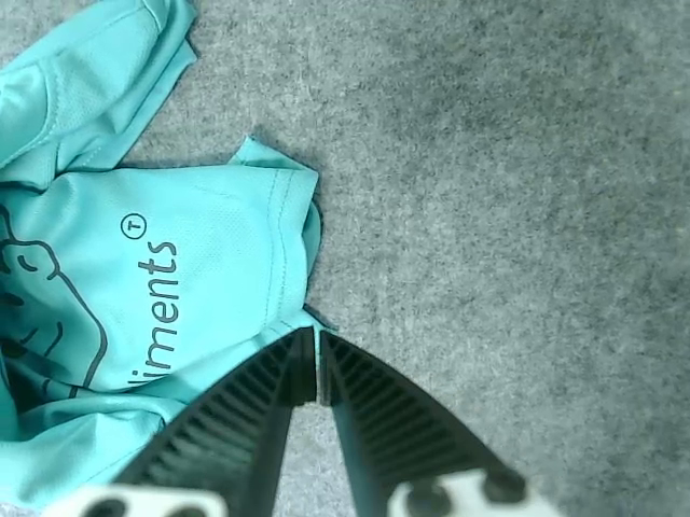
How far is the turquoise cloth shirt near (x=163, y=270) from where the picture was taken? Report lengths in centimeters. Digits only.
22.0
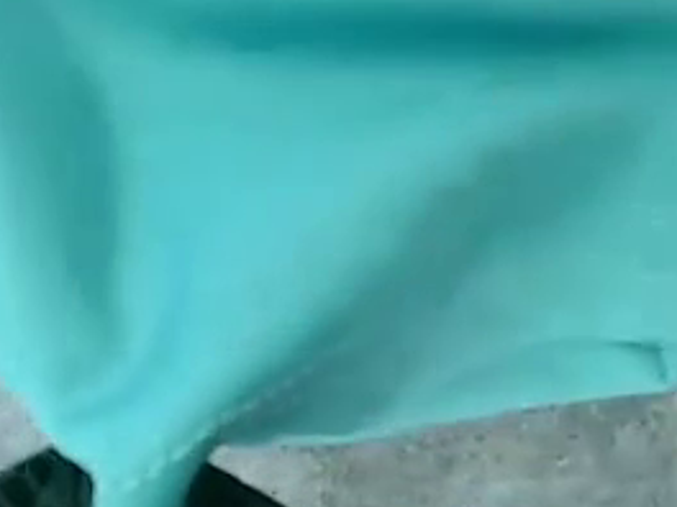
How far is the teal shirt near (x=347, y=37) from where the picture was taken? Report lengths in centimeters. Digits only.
13.3
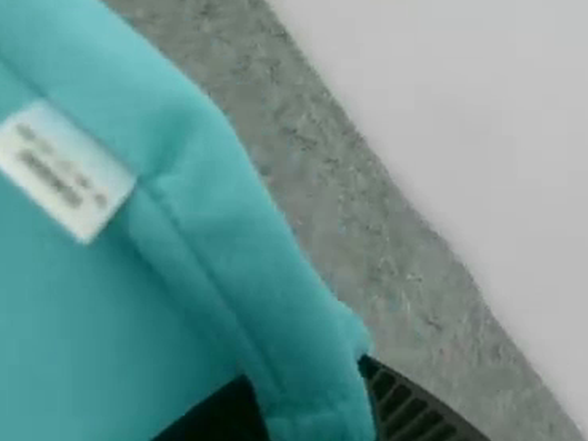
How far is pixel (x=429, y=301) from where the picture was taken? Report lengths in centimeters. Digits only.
34.2
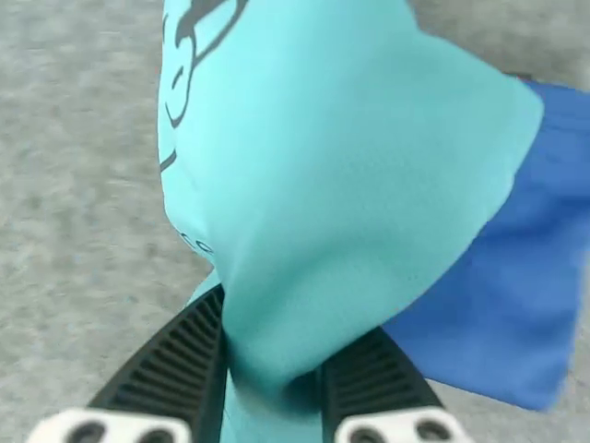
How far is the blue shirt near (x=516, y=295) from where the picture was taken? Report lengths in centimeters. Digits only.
19.3
